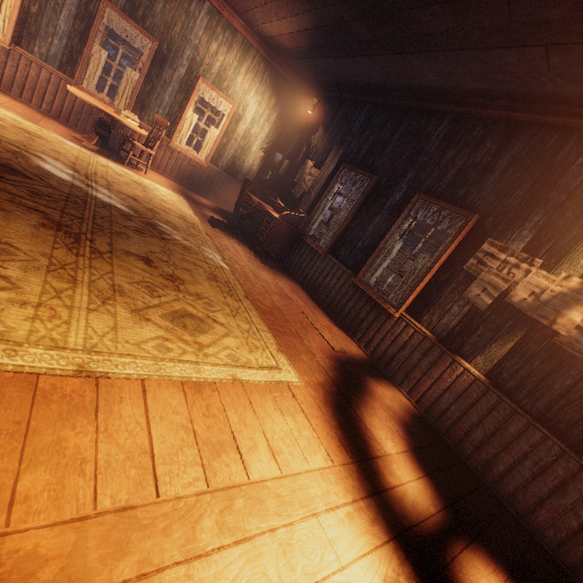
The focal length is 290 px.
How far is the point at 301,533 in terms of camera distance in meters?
1.52

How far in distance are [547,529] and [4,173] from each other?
20.1ft

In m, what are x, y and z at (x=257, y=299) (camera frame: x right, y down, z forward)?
(-0.45, 0.11, 3.94)

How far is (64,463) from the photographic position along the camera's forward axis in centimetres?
120

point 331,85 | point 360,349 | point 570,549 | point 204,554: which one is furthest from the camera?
point 331,85

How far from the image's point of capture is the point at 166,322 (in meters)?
2.32

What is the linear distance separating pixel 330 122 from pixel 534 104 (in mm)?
4114

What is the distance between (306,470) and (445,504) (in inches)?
56.0

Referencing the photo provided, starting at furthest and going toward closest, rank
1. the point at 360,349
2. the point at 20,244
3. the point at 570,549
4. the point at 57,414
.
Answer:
1. the point at 360,349
2. the point at 570,549
3. the point at 20,244
4. the point at 57,414

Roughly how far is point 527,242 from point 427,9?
2954 mm

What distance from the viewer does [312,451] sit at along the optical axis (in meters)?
2.08

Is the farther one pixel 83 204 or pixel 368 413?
pixel 83 204

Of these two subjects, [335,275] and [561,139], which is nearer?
[561,139]

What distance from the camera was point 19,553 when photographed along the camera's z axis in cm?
94

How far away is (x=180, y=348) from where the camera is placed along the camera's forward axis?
2.16m

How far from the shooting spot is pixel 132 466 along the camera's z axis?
4.39 feet

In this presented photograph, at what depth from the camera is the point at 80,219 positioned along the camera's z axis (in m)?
2.93

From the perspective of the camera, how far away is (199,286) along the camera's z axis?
3177 millimetres

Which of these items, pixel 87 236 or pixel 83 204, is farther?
pixel 83 204

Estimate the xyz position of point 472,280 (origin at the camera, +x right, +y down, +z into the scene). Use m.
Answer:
(2.33, -0.14, 3.78)

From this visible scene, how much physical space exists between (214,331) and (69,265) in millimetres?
1195

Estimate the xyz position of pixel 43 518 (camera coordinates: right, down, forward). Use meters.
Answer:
(-0.87, 0.79, 1.04)

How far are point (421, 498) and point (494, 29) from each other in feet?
15.2
